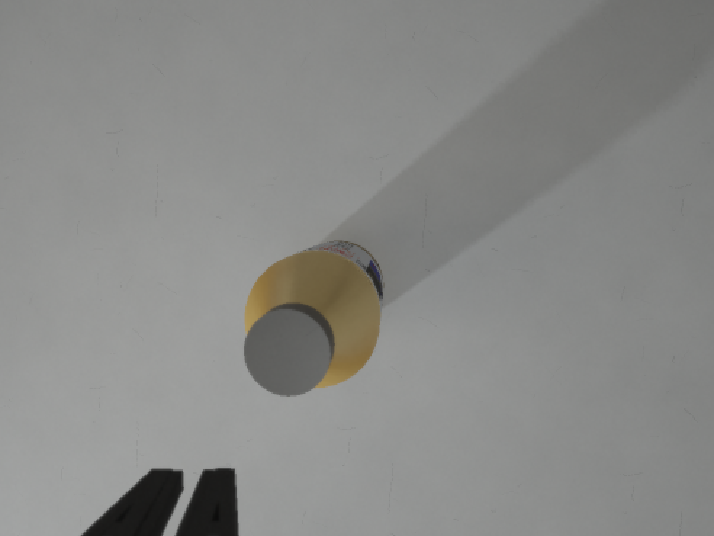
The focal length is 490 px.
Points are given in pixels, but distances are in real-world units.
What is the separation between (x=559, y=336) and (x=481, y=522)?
137 millimetres

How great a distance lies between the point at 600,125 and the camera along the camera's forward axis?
314mm

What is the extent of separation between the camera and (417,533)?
0.350 metres

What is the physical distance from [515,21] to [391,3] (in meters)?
0.079

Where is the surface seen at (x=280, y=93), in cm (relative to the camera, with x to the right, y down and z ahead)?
(-5.1, -11.7, 32.5)

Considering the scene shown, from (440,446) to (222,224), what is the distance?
21.2 cm

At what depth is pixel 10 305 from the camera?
13.91 inches

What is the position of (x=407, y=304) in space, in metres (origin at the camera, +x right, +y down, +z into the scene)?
(0.033, 0.024, 0.334)

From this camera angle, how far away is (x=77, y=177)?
0.340 meters

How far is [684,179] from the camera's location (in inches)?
12.38

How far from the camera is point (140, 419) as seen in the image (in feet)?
1.166

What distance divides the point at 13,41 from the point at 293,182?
226 millimetres

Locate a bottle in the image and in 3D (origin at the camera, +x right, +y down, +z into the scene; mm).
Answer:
(301,331), at (-19, 21, 166)

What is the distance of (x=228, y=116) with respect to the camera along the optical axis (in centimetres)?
32.9

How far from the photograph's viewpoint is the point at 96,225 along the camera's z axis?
34.3 cm
